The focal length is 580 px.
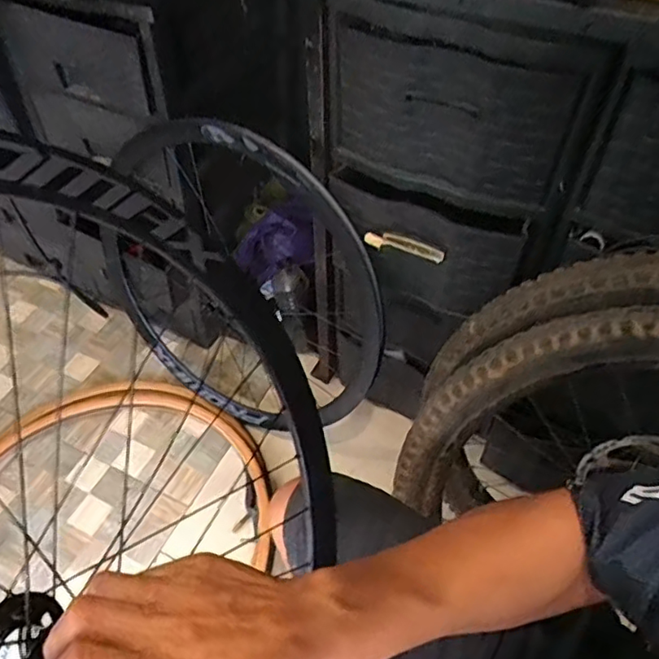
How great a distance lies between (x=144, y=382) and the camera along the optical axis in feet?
4.300

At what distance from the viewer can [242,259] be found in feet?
3.940

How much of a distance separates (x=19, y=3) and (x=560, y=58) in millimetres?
841

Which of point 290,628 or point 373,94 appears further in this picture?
point 373,94

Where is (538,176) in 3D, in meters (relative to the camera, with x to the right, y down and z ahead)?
(0.267, -0.195, 0.744)

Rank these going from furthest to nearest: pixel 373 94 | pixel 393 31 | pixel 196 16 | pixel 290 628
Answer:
pixel 196 16 > pixel 373 94 > pixel 393 31 > pixel 290 628

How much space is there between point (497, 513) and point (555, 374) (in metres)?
0.341

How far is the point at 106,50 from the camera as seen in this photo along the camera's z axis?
35.90 inches

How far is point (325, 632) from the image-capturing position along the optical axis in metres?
0.313

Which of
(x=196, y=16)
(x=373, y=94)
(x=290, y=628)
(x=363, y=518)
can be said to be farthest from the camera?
(x=196, y=16)

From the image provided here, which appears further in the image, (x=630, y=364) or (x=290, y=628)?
(x=630, y=364)

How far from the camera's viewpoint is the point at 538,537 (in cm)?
38.1

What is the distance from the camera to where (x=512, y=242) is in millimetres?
768

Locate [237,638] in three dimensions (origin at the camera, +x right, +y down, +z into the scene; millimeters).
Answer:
(-46, 155, 291)

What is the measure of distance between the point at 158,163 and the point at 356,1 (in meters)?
0.508

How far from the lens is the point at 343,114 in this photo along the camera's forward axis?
2.682 ft

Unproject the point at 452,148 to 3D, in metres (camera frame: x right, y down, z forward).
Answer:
(0.161, -0.237, 0.760)

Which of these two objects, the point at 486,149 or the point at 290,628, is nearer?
the point at 290,628

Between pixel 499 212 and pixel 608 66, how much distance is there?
234 millimetres

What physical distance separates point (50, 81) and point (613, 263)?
3.195ft

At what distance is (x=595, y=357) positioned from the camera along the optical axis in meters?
0.667

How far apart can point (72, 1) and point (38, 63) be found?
0.648ft

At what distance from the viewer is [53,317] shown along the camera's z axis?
1.450m
